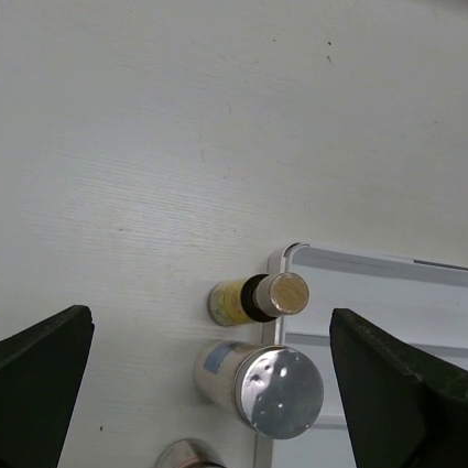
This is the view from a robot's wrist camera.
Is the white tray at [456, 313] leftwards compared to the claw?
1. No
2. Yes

1

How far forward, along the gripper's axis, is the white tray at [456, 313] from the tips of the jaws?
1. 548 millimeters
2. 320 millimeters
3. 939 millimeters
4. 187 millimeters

4

